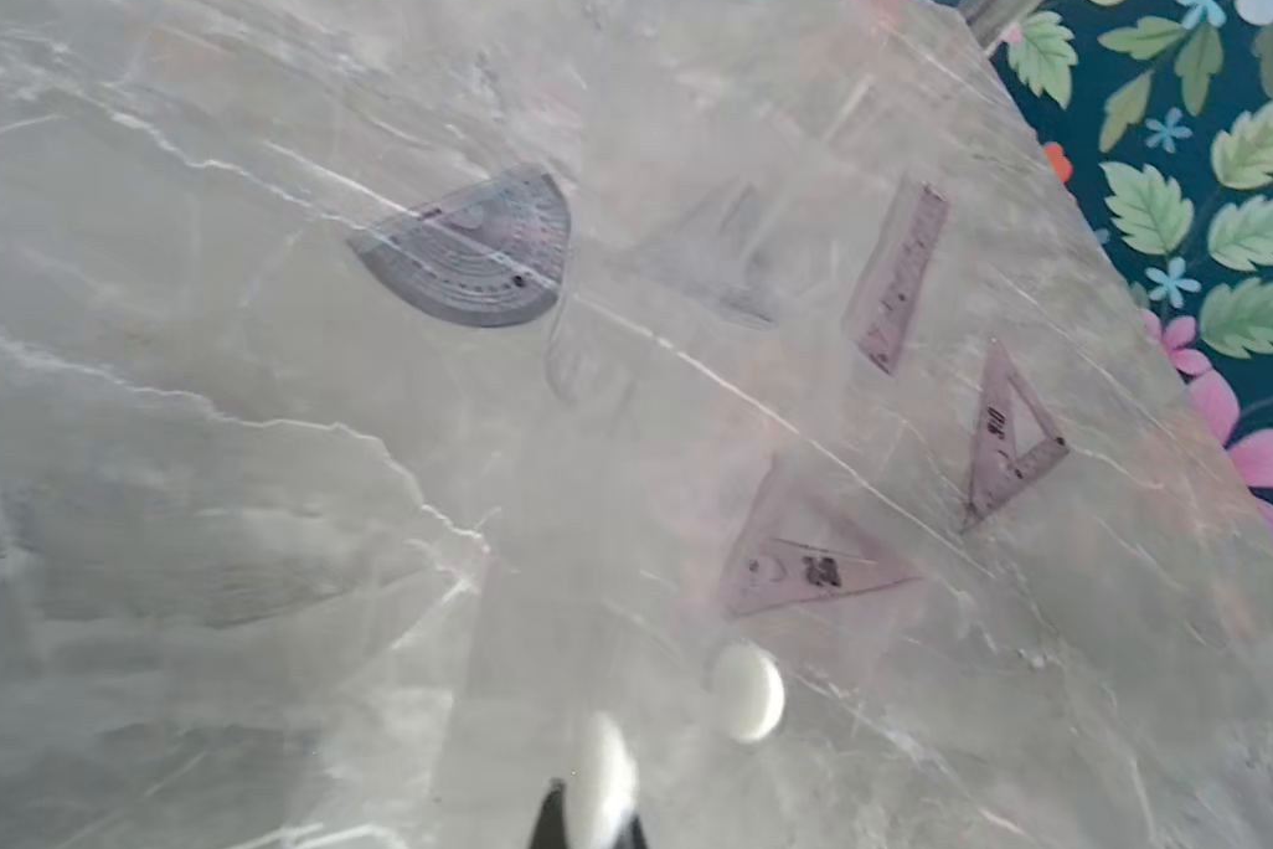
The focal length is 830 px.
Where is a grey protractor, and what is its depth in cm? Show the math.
Pixel: (470, 253)
Edges: (448, 196), (500, 326)
Size in pixels = √((500 − 448)² + (326 − 196)²) = 140 px
Real size ≈ 5.5 cm
Depth = focal length × real size / size in pixels = 830 × 5.5 / 140 = 32.6 cm
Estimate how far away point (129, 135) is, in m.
0.278
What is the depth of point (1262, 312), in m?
0.567
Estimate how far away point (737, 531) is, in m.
0.316
